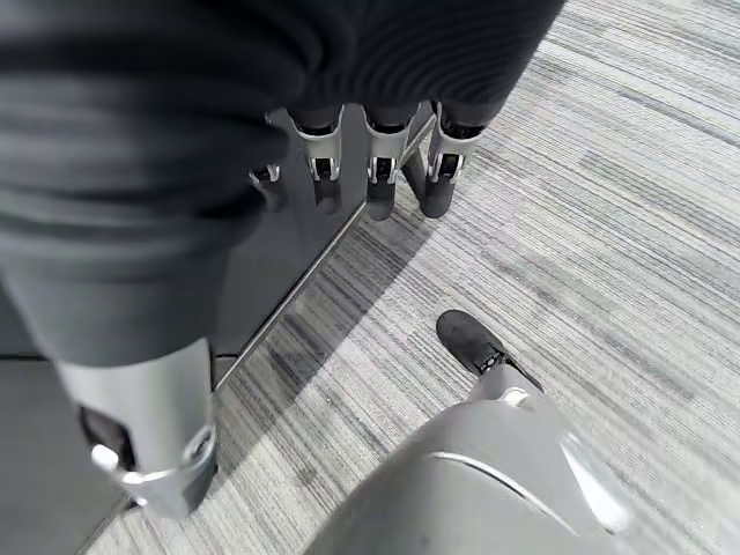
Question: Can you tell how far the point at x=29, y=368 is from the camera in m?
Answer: 0.254

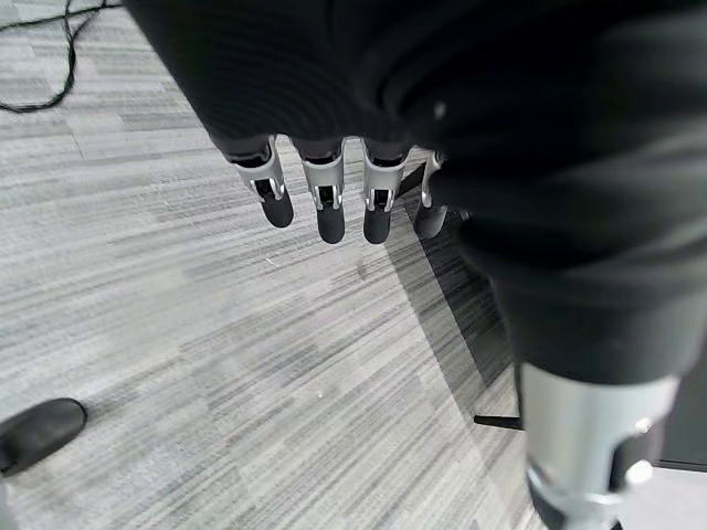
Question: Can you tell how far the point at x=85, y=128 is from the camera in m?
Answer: 0.544

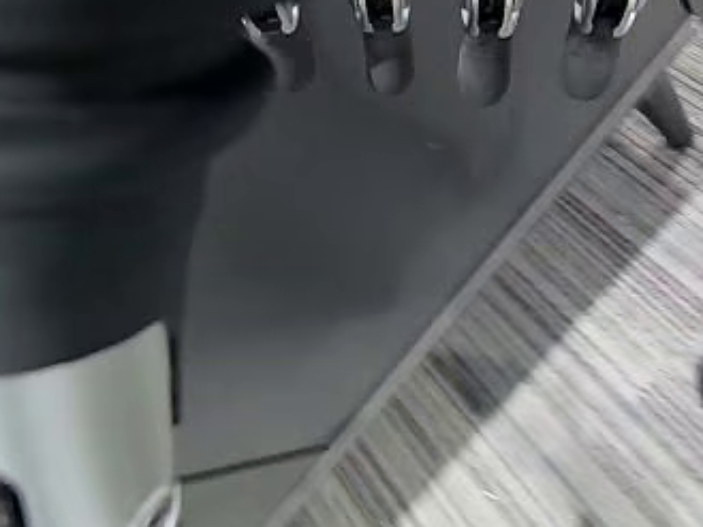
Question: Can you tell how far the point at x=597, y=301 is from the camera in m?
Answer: 0.614

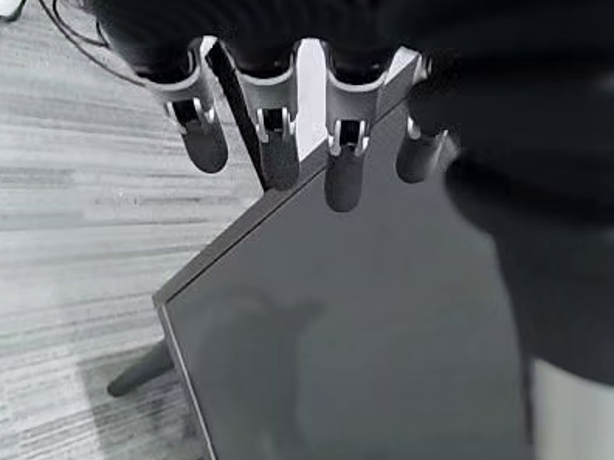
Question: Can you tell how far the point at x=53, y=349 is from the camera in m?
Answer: 0.592

